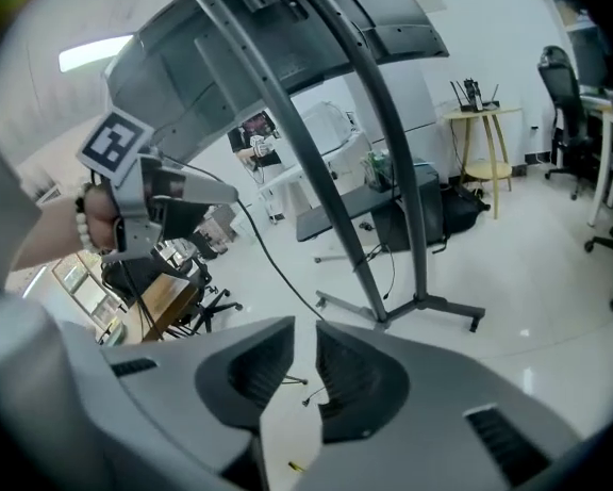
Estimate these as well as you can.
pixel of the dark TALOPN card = not in the image
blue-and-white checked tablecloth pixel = not in frame
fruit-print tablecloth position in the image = not found
